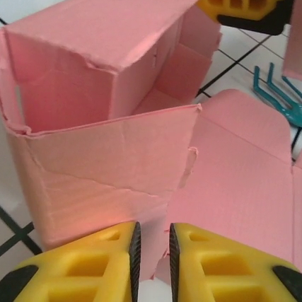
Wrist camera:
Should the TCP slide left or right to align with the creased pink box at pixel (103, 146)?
Left, that's it.
